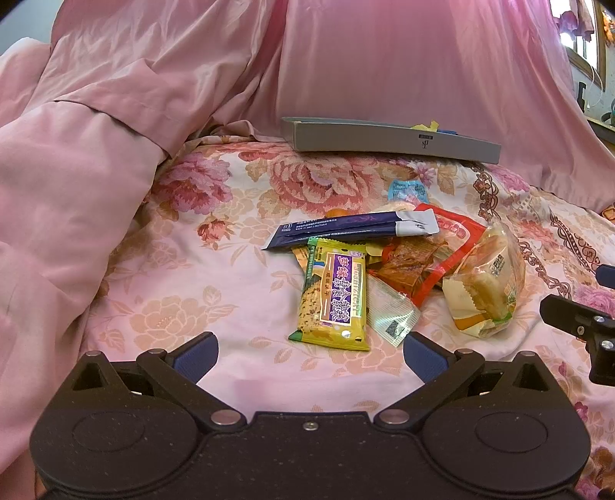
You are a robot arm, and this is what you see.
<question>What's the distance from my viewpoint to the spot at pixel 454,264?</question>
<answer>The depth is 24.0 cm.</answer>
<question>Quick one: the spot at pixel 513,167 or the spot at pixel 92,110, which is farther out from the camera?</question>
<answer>The spot at pixel 513,167.</answer>
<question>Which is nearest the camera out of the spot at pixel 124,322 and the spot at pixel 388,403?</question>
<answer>The spot at pixel 388,403 is closer to the camera.</answer>
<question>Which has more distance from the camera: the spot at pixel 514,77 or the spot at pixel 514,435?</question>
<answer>The spot at pixel 514,77, by depth.</answer>
